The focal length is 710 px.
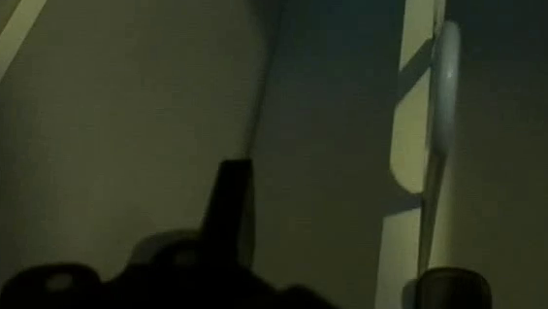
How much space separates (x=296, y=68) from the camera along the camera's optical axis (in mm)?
843

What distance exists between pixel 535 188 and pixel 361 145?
0.186 m

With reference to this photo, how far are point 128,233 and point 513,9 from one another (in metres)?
0.609

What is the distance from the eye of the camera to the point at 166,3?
1.664 ft

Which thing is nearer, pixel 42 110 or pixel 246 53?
pixel 42 110

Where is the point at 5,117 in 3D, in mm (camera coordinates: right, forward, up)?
(-121, 328, 17)

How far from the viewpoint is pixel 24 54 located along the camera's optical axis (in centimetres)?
33.8

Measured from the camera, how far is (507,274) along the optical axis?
2.224 feet

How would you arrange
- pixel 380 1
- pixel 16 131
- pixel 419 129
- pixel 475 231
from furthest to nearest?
1. pixel 380 1
2. pixel 475 231
3. pixel 16 131
4. pixel 419 129

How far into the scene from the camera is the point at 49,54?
360mm

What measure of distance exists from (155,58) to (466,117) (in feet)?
1.369

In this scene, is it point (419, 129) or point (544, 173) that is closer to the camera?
point (419, 129)

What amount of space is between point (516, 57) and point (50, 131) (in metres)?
0.618

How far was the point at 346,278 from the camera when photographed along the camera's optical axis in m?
0.687

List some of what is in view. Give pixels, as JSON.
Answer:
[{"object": "white coat hanger", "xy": [446, 93]}]

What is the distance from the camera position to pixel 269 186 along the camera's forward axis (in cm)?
75.5

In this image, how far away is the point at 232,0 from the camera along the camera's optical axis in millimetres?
663

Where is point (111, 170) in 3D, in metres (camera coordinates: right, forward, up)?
(-0.099, 0.443, -0.009)
